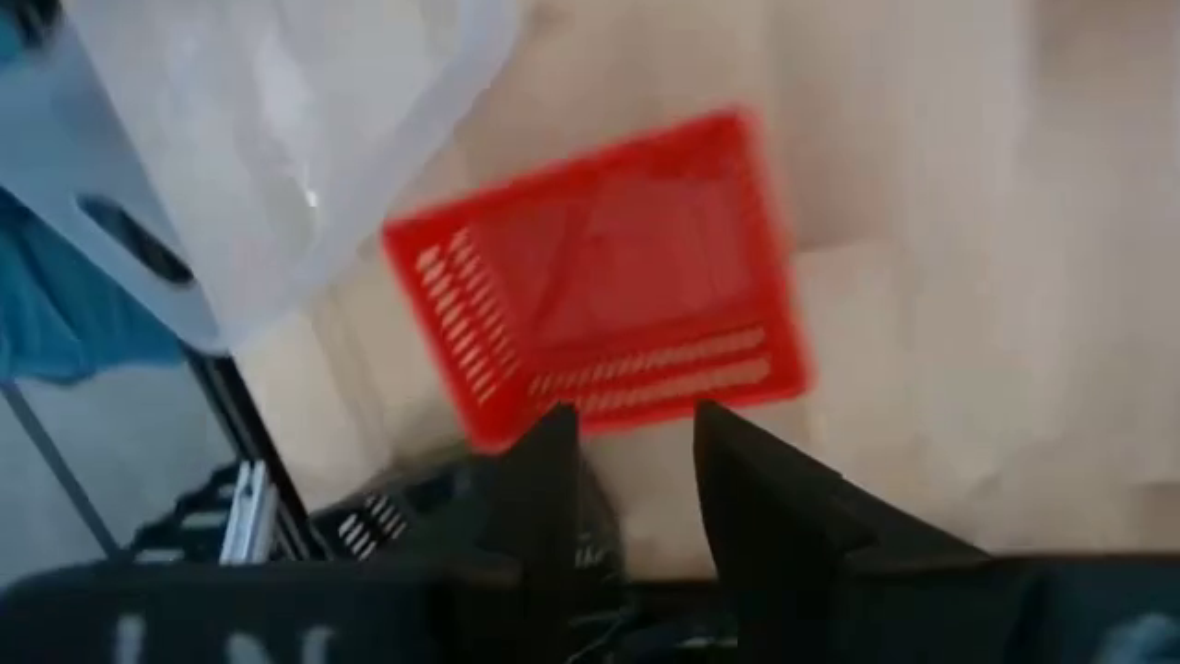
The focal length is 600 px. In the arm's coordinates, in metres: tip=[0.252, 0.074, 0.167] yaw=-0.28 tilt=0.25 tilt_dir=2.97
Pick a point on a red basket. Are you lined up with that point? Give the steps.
Red basket: at (596, 277)
Where the gripper would land: (708, 233)
Error right in the picture: about -0.049 m
Error up in the picture: about -0.024 m
Picture right, in the arm's axes = (cos(yaw), sin(yaw)) = (cos(-0.28), sin(-0.28)) = (0.961, -0.276)
Picture up, in the arm's axes = (-sin(yaw), cos(yaw)) = (0.276, 0.961)
Move = error right * picture right + error up * picture up = -0.049 * (0.961, -0.276) + (-0.024) * (0.276, 0.961) = (-0.054, -0.010) m
Goal = tip + move = (0.252, 0.074) + (-0.054, -0.010) = (0.198, 0.064) m
Distance to move = sqrt((-0.054)^2 + (-0.010)^2) = 0.055 m
Lined up (within 0.02 m)? 0.055 >= 0.02, so no
